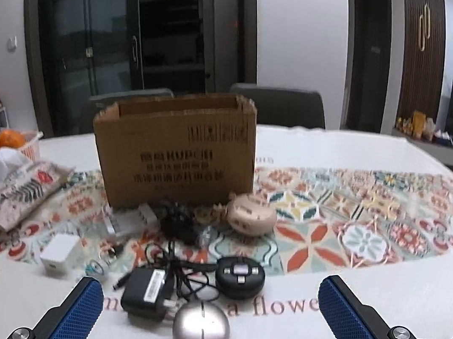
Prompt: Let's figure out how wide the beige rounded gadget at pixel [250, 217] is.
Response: ~6.9 cm.

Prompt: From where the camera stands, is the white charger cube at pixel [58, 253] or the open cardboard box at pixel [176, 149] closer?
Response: The white charger cube.

